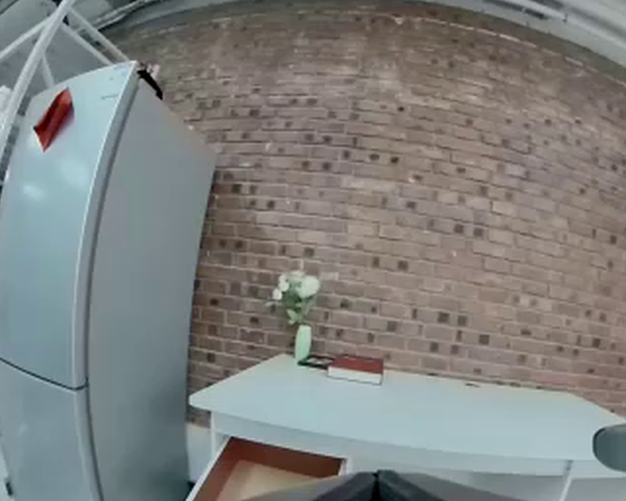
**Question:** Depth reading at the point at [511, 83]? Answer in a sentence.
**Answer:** The z-distance from the camera to the point at [511, 83] is 113.3 cm.

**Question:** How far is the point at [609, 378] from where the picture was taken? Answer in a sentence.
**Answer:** From the lens, the point at [609, 378] is about 80.6 cm away.

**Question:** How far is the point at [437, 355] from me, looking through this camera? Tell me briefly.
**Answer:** The depth of the point at [437, 355] is 98.0 cm.

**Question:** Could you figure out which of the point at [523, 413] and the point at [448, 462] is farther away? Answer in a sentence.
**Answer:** Seen from the camera, of the point at [523, 413] and the point at [448, 462] the further one is the point at [523, 413].

